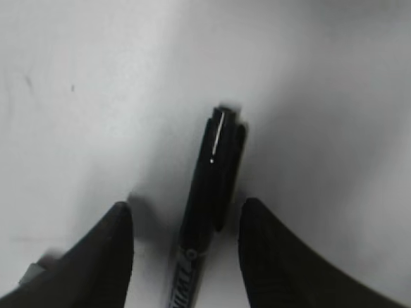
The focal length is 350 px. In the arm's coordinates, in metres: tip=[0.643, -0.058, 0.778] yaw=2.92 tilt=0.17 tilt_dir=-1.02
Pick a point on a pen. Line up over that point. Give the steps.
Pen: pixel (212, 183)
Spot straight below the gripper: (188, 229)
Offset right in the picture ≈ 0.008 m
Offset up in the picture ≈ 0.019 m
Picture right, in the arm's axes = (cos(yaw), sin(yaw)) = (cos(2.92), sin(2.92)) = (-0.976, 0.220)
Picture up, in the arm's axes = (-sin(yaw), cos(yaw)) = (-0.220, -0.976)
Move = offset right * picture right + offset up * picture up = 0.008 * (-0.976, 0.220) + 0.019 * (-0.220, -0.976) = (-0.012, -0.017) m
Goal = tip + move = (0.643, -0.058) + (-0.012, -0.017) = (0.631, -0.075) m
Distance to move = sqrt((-0.012)^2 + (-0.017)^2) = 0.021 m
Lined up before moving (within 0.02 m)? 0.021 >= 0.02, so no
